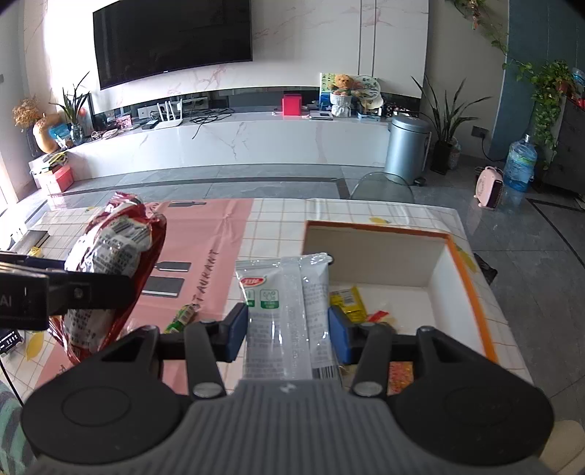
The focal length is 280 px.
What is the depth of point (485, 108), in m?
1.583
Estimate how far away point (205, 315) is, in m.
0.389
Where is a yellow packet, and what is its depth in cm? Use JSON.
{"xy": [348, 299], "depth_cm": 39.0}
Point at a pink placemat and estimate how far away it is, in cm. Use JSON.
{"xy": [204, 235], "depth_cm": 53.4}
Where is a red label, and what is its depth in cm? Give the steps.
Position in the image: (248, 281)
Opposite edges: (240, 281), (264, 281)
Apparent span = 264 - 240 = 24 px
True span ~ 1.4 cm
Distance = focal length * true span / apparent span = 280 * 1.4 / 24 = 16.3 cm
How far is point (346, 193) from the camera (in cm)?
147.7
